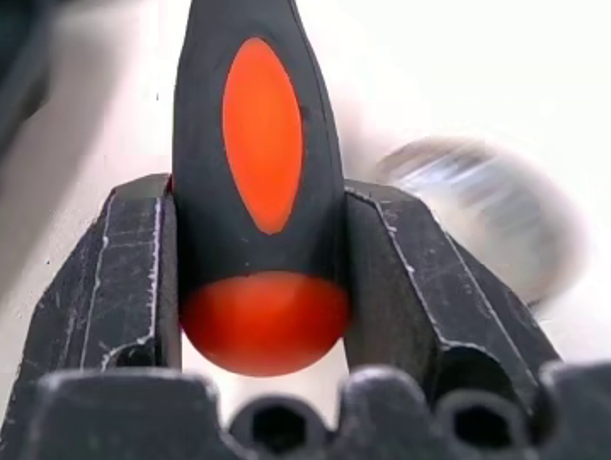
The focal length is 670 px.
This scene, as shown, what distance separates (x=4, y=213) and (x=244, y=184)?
0.102 meters

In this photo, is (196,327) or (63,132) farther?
(63,132)

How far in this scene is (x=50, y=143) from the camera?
0.179 meters

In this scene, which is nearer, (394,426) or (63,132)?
(394,426)

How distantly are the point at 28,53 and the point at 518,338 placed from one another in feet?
0.452

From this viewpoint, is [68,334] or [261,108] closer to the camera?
[68,334]

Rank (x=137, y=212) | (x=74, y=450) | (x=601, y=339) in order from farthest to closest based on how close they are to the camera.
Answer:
(x=601, y=339) → (x=137, y=212) → (x=74, y=450)

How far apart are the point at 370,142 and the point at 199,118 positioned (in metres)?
0.102

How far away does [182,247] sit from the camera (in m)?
0.088

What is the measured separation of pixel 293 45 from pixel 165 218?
3.6cm

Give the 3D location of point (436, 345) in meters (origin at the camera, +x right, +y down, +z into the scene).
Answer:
(0.012, 0.010, 0.064)

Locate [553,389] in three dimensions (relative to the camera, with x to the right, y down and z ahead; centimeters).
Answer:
(1.9, 1.2, 5.8)

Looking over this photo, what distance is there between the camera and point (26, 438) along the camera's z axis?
4.8 centimetres

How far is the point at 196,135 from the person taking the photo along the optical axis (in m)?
0.092

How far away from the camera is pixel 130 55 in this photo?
202 mm

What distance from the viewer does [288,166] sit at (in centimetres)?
9.1

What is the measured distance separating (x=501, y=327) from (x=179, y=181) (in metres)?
0.045

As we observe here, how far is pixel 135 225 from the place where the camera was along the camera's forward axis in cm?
7.6

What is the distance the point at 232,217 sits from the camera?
87 mm

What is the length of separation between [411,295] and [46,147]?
0.456ft

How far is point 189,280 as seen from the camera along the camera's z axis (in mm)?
87

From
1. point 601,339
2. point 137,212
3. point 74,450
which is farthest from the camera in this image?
point 601,339

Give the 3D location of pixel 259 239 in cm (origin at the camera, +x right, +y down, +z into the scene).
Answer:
(-0.6, 0.1, 8.7)
